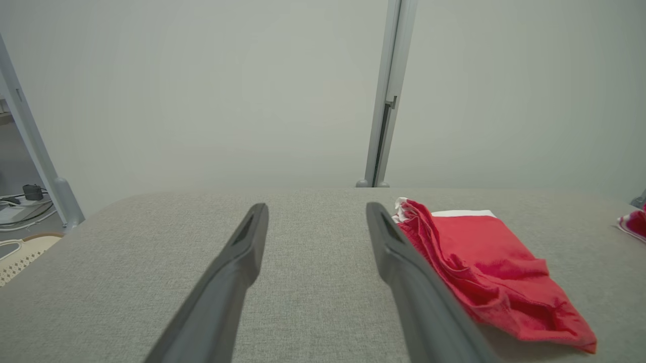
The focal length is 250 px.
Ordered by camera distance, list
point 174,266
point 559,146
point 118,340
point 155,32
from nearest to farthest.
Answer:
point 118,340
point 174,266
point 155,32
point 559,146

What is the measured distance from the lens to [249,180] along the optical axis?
79.8cm

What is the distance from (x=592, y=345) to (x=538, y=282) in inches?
2.52

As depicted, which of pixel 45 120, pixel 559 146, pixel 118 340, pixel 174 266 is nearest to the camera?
pixel 118 340

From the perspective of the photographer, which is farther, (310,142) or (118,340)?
(310,142)

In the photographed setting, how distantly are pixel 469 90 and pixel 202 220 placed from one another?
74.8cm

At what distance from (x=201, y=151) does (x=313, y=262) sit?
2.015ft

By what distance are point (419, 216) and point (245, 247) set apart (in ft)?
0.699

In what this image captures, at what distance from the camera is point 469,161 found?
790 millimetres

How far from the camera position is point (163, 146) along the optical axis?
0.729m

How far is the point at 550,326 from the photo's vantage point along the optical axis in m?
0.187

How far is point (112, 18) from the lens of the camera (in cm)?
57.0

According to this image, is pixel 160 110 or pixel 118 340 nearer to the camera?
pixel 118 340

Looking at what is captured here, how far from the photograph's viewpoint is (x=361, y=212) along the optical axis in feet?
1.283

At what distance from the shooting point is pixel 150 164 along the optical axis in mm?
753

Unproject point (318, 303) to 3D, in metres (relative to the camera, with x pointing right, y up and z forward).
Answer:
(-0.004, -0.108, 0.239)

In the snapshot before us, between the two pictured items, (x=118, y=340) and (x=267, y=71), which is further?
(x=267, y=71)

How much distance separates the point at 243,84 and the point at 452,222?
0.618 m

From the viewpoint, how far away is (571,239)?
342mm

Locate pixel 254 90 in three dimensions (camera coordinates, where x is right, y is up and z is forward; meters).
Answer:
(-0.184, 0.277, 0.672)

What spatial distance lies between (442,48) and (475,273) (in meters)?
0.660

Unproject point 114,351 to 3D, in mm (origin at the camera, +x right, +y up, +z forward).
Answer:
(-171, -131, 195)

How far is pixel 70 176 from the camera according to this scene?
0.755 meters
